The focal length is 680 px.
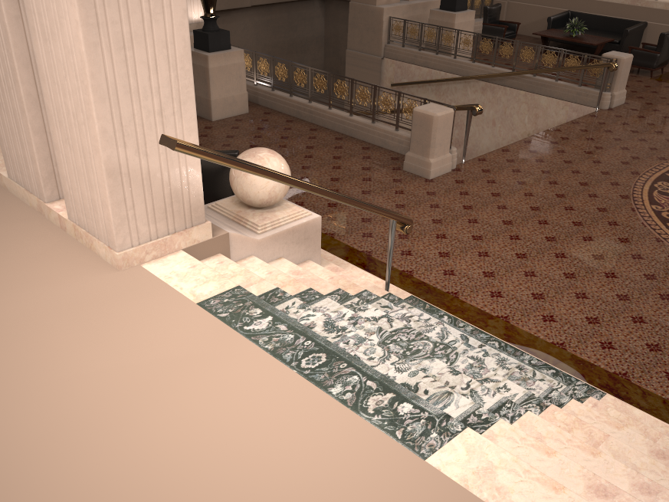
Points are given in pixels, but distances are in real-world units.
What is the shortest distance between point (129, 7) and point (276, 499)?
2831 mm

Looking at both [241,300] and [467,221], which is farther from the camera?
[467,221]

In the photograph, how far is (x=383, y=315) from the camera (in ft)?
15.6

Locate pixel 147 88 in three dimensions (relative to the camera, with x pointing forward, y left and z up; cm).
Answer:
(418, 113, 98)

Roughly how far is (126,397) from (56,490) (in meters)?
0.63

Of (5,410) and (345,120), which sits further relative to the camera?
(345,120)

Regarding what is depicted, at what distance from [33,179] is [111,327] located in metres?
1.83

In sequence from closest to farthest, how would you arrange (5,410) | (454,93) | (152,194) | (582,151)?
(5,410)
(152,194)
(582,151)
(454,93)

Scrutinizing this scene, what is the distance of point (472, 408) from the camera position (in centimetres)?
353

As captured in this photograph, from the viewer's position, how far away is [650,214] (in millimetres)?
7865

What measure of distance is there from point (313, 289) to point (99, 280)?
145cm

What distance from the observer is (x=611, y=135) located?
10.4 m

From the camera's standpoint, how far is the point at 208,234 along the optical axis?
4868 millimetres

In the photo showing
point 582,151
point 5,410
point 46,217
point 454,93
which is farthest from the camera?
point 454,93

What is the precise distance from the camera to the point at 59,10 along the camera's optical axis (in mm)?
3880

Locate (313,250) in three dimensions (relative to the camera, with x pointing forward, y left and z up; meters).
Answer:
(5.74, 0.18, 0.00)

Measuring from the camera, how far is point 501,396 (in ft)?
12.5

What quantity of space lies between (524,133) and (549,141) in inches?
109

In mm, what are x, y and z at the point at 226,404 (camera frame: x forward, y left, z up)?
(3299, 537, -761)

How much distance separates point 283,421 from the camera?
320 cm

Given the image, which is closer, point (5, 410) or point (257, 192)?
point (5, 410)

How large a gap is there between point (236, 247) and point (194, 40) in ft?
20.8

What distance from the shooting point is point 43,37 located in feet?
13.6
